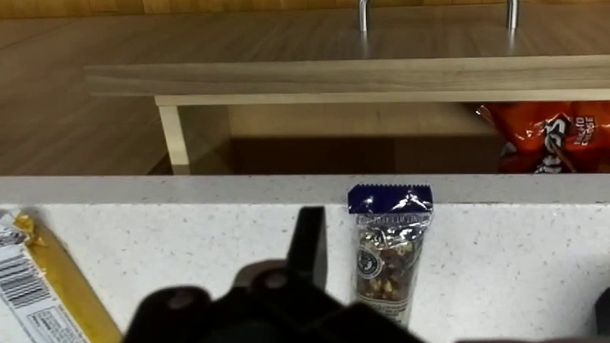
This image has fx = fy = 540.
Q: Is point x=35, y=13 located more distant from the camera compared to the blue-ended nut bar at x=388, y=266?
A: yes
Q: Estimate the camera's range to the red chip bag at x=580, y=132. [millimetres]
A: 351mm
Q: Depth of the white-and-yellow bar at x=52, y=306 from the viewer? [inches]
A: 13.5in
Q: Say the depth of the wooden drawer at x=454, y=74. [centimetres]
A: 30.3cm
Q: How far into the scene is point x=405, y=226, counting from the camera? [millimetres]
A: 286mm
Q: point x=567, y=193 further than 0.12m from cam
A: yes
